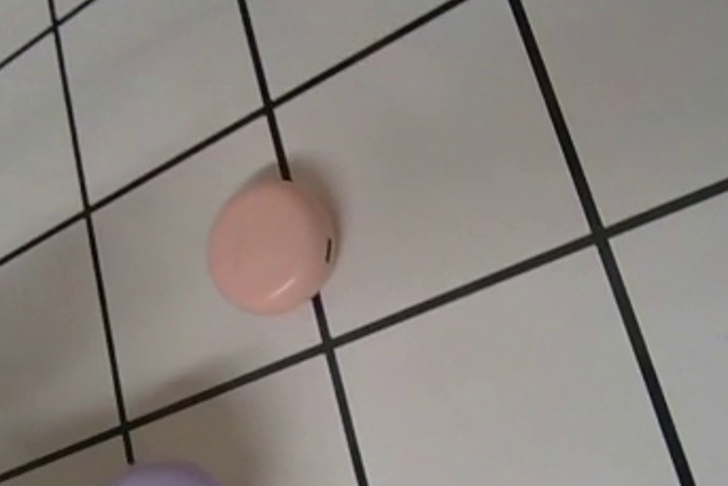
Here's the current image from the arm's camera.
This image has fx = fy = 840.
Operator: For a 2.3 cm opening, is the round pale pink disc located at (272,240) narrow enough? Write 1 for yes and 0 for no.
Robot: 0
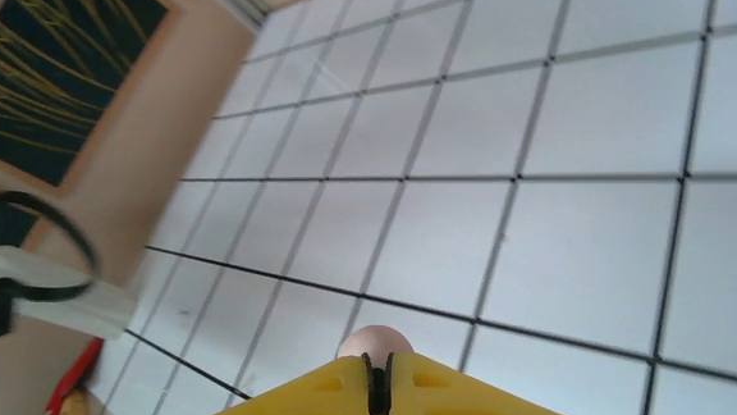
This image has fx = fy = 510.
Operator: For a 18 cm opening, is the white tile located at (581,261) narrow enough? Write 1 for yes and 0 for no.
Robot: 1
